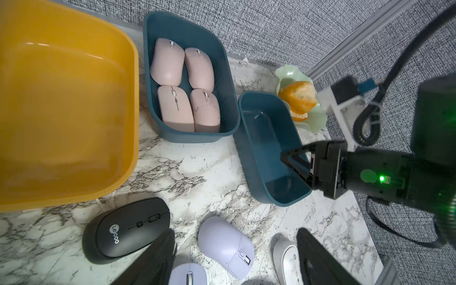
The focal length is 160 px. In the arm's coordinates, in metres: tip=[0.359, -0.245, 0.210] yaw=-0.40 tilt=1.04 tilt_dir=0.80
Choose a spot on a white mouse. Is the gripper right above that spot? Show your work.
White mouse: pixel (224, 244)
Going straight down, the gripper lands at: (166, 231)
Offset right in the image ≈ 0.080 m
Offset up in the image ≈ -0.017 m
Image right, in the arm's axes = (cos(yaw), sin(yaw)) = (cos(-0.40), sin(-0.40)) = (0.921, -0.389)
Image up, in the arm's axes = (-sin(yaw), cos(yaw)) = (0.389, 0.921)
Move = offset right * image right + offset up * image up = 0.080 * (0.921, -0.389) + (-0.017) * (0.389, 0.921) = (0.067, -0.047) m
New position = tip + move = (0.359, -0.245) + (0.067, -0.047) = (0.426, -0.292) m
Length of the move = sqrt(0.067^2 + (-0.047)^2) = 0.082 m
Lined up (within 0.02 m)? 0.082 >= 0.02, so no
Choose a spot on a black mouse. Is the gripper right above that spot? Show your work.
Black mouse: pixel (122, 230)
Going straight down, the gripper lands at: (166, 231)
Offset right in the image ≈ -0.058 m
Offset up in the image ≈ 0.003 m
Image right, in the arm's axes = (cos(yaw), sin(yaw)) = (cos(-0.40), sin(-0.40)) = (0.921, -0.389)
Image up, in the arm's axes = (-sin(yaw), cos(yaw)) = (0.389, 0.921)
Move = offset right * image right + offset up * image up = -0.058 * (0.921, -0.389) + 0.003 * (0.389, 0.921) = (-0.052, 0.025) m
New position = tip + move = (0.359, -0.245) + (-0.052, 0.025) = (0.307, -0.220) m
Length of the move = sqrt((-0.052)^2 + 0.025^2) = 0.058 m
Lined up (within 0.02 m)? 0.058 >= 0.02, so no
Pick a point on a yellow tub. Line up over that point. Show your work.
Yellow tub: pixel (70, 88)
Going straight down, the gripper lands at: (166, 231)
Offset right in the image ≈ -0.168 m
Offset up in the image ≈ 0.176 m
Image right, in the arm's axes = (cos(yaw), sin(yaw)) = (cos(-0.40), sin(-0.40)) = (0.921, -0.389)
Image up, in the arm's axes = (-sin(yaw), cos(yaw)) = (0.389, 0.921)
Move = offset right * image right + offset up * image up = -0.168 * (0.921, -0.389) + 0.176 * (0.389, 0.921) = (-0.086, 0.227) m
New position = tip + move = (0.359, -0.245) + (-0.086, 0.227) = (0.273, -0.018) m
Length of the move = sqrt((-0.086)^2 + 0.227^2) = 0.243 m
Already lined up (within 0.02 m)? 0.243 >= 0.02, so no
